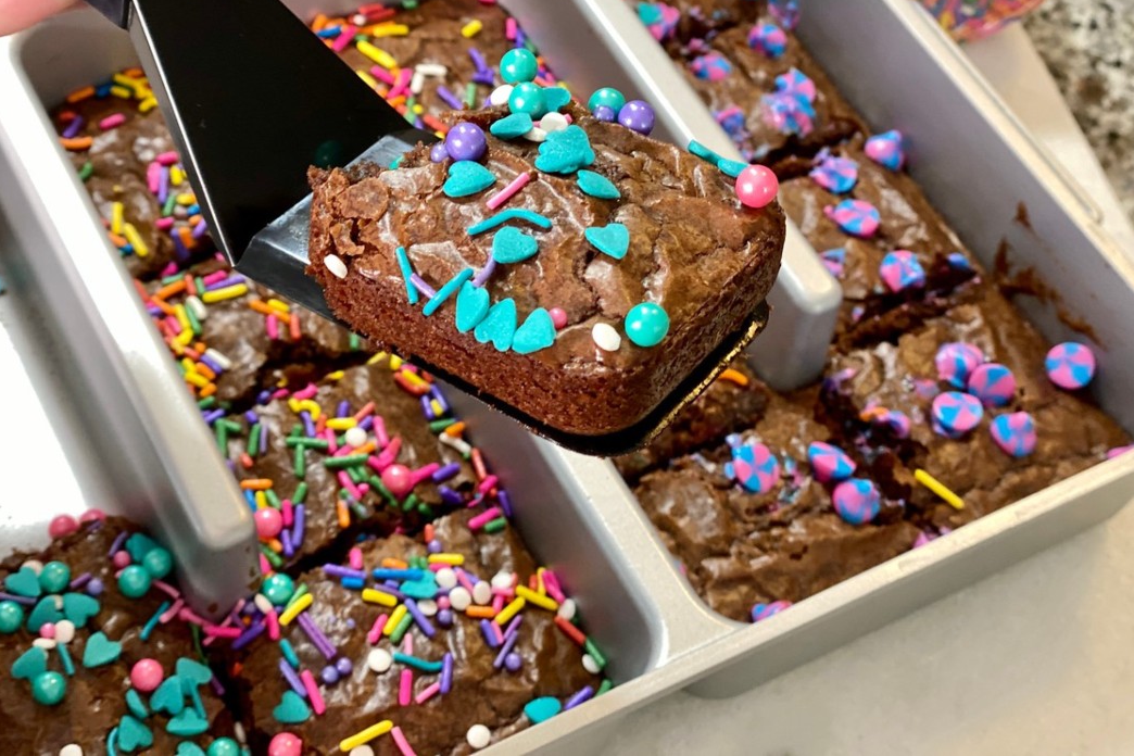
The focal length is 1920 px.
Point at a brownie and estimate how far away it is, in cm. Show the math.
Pixel: (551, 266)
Edges: (313, 250), (773, 278)
Span in pixels = √((773 - 313)² + (278 - 250)²) = 461 px
Physical span ≈ 7.0 cm
Depth = focal length × physical span / span in pixels = 1920 × 7.0 / 461 = 29.2 cm
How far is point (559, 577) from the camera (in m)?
0.379
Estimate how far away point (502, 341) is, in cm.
28.2
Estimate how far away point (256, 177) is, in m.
0.316
